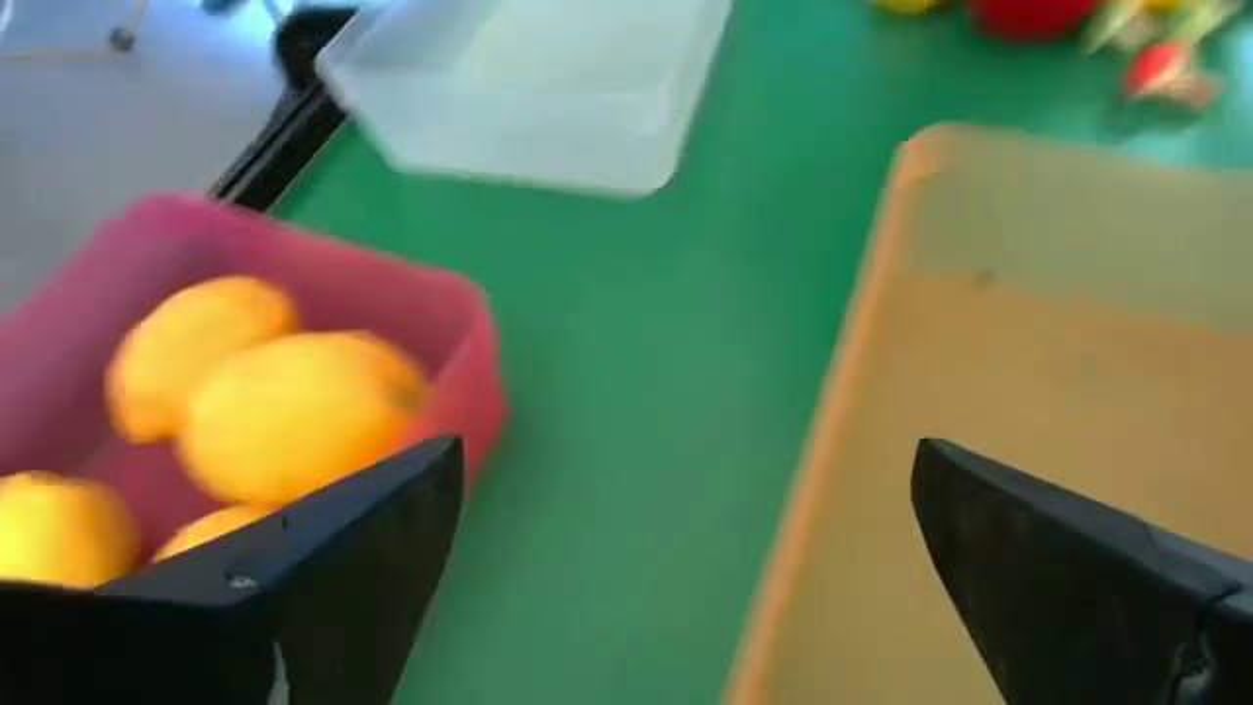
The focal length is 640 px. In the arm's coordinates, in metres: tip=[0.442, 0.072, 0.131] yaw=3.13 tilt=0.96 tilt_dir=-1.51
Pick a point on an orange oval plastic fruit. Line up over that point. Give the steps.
Orange oval plastic fruit: pixel (232, 312)
Going straight down, the gripper lands at: (706, 634)
Error right in the picture ≈ -0.184 m
Error up in the picture ≈ 0.117 m
Picture right, in the arm's axes = (cos(yaw), sin(yaw)) = (cos(3.13), sin(3.13)) = (-1.000, 0.012)
Picture up, in the arm's axes = (-sin(yaw), cos(yaw)) = (-0.012, -1.000)
Move = error right · picture right + error up · picture up = -0.184 · (-1.000, 0.012) + 0.117 · (-0.012, -1.000) = (0.183, -0.119) m
Target = tip + move = (0.442, 0.072) + (0.183, -0.119) = (0.625, -0.047) m
Distance to move = √(0.183² + (-0.119)²) = 0.218 m
Already lined up (within 0.02 m)? 0.218 ≥ 0.02, so no
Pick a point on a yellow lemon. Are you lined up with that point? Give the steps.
Yellow lemon: pixel (302, 408)
Going straight down, the gripper lands at: (706, 634)
Error right in the picture ≈ -0.133 m
Error up in the picture ≈ 0.063 m
Picture right, in the arm's axes = (cos(yaw), sin(yaw)) = (cos(3.13), sin(3.13)) = (-1.000, 0.012)
Picture up, in the arm's axes = (-sin(yaw), cos(yaw)) = (-0.012, -1.000)
Move = error right · picture right + error up · picture up = -0.133 · (-1.000, 0.012) + 0.063 · (-0.012, -1.000) = (0.132, -0.065) m
Target = tip + move = (0.442, 0.072) + (0.132, -0.065) = (0.574, 0.007) m
Distance to move = √(0.132² + (-0.065)²) = 0.147 m
Lined up (within 0.02 m)? 0.147 ≥ 0.02, so no
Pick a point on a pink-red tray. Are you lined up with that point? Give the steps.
Pink-red tray: pixel (181, 241)
Going straight down, the gripper lands at: (706, 634)
Error right in the picture ≈ -0.229 m
Error up in the picture ≈ 0.164 m
Picture right, in the arm's axes = (cos(yaw), sin(yaw)) = (cos(3.13), sin(3.13)) = (-1.000, 0.012)
Picture up, in the arm's axes = (-sin(yaw), cos(yaw)) = (-0.012, -1.000)
Move = error right · picture right + error up · picture up = -0.229 · (-1.000, 0.012) + 0.164 · (-0.012, -1.000) = (0.227, -0.167) m
Target = tip + move = (0.442, 0.072) + (0.227, -0.167) = (0.669, -0.095) m
Distance to move = √(0.227² + (-0.167)²) = 0.282 m
Lined up (within 0.02 m)? 0.282 ≥ 0.02, so no
